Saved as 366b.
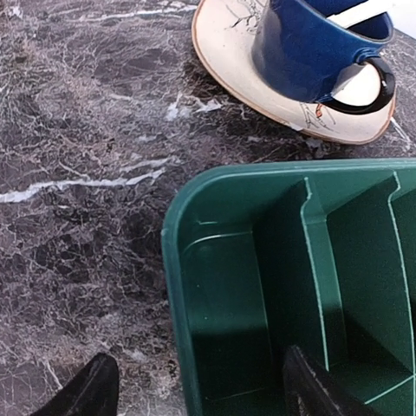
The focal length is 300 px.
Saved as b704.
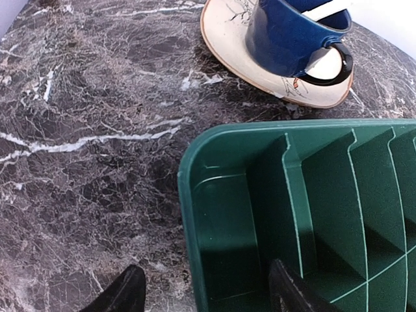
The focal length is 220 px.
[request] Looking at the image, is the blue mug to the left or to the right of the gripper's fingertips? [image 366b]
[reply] Right
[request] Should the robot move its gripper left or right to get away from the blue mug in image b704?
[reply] Left
